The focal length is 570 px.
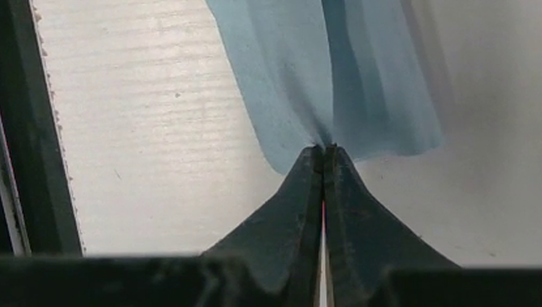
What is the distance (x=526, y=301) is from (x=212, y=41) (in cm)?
15.7

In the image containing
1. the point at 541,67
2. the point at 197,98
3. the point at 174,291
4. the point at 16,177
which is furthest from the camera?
the point at 16,177

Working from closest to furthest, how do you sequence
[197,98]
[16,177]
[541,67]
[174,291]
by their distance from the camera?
[174,291] → [541,67] → [197,98] → [16,177]

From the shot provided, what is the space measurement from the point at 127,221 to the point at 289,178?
103 mm

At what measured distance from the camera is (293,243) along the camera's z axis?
0.279 ft

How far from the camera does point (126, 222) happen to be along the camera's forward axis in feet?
0.67

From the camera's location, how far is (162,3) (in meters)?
0.18

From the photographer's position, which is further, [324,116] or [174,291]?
[324,116]

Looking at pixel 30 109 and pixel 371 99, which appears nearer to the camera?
pixel 371 99

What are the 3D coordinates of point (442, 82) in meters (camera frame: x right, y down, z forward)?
(0.053, -0.022, 0.168)

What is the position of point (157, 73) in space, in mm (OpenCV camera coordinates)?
(-36, -26, 185)

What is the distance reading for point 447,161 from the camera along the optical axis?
0.575 ft

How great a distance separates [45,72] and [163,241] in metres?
0.07

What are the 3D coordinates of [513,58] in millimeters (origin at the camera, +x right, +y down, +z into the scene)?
(74, -29, 162)

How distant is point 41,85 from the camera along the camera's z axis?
0.20 meters

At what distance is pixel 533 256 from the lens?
17.9 centimetres

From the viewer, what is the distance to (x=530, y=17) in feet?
0.52

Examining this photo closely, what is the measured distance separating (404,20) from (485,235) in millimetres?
75

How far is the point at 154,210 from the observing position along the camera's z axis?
200 millimetres

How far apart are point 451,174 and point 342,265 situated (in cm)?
11.0

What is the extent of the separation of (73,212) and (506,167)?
146 mm

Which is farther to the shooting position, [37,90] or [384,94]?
[37,90]

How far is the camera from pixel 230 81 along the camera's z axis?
0.18 m
